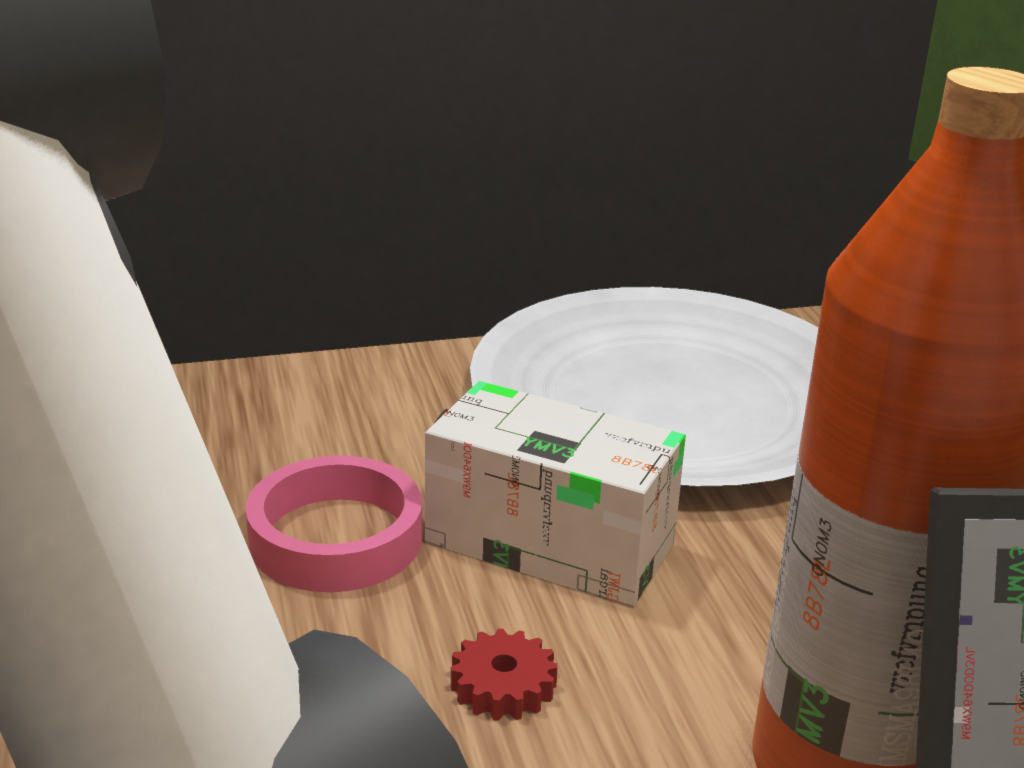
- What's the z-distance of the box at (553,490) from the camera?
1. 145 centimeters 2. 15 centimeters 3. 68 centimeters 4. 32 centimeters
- 3.
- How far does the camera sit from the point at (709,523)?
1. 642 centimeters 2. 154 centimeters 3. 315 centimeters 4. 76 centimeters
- 4.
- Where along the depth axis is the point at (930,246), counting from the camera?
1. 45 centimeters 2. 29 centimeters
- 1.
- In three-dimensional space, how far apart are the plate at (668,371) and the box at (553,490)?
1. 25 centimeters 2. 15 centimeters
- 1.
